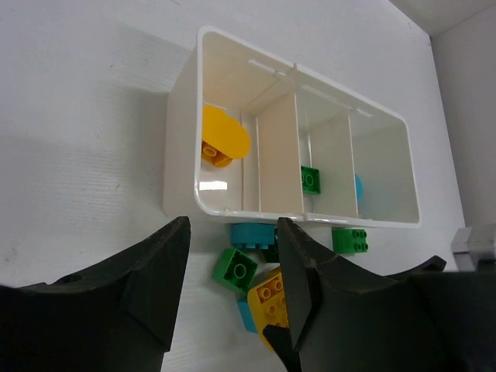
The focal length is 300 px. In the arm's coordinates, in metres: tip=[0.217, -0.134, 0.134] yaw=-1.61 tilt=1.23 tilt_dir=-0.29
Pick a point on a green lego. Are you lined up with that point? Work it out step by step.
Green lego: at (310, 178)
Spot straight below the gripper: (151, 244)
Error right in the image ≈ 0.183 m
Error up in the image ≈ 0.085 m
Image right, in the arm's axes = (cos(yaw), sin(yaw)) = (cos(-1.61), sin(-1.61)) = (-0.039, -0.999)
Image up, in the arm's axes = (-sin(yaw), cos(yaw)) = (0.999, -0.039)
Move = error right × image right + error up × image up = 0.183 × (-0.039, -0.999) + 0.085 × (0.999, -0.039) = (0.078, -0.186) m
Target = tip + move = (0.217, -0.134) + (0.078, -0.186) = (0.295, -0.320) m
Length of the move = √(0.078² + (-0.186)²) = 0.202 m
Lined up (within 0.02 m)? 0.202 ≥ 0.02, so no
